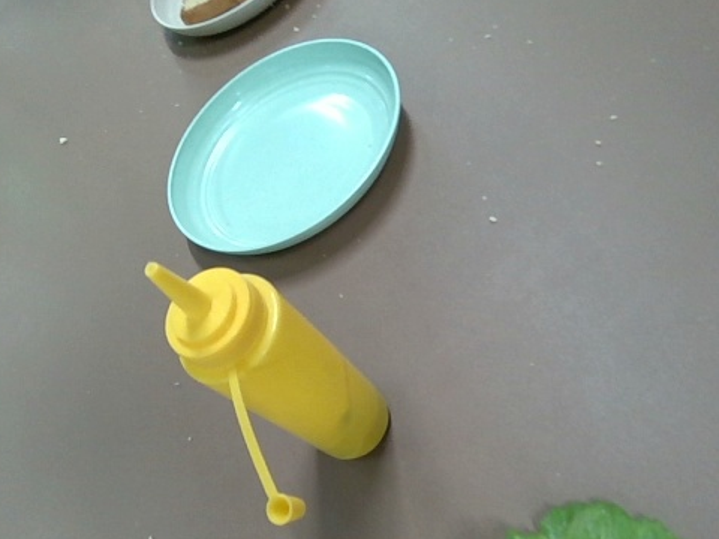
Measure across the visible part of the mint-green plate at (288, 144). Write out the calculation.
Real size ≈ 19.5 cm
Edges: (193, 240), (379, 54)
Size in pixels = √((379 - 193)² + (240 - 54)²) = 263 px
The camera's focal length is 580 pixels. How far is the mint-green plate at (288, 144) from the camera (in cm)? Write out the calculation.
Depth = focal length · real size / size in pixels = 580 · 19.5 / 263 = 43.0 cm
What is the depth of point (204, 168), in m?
0.487
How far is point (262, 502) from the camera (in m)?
0.347
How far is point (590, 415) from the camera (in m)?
0.290
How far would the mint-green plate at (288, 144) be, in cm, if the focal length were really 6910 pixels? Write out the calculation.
Depth = focal length · real size / size in pixels = 6910 · 19.5 / 263 = 512.3 cm
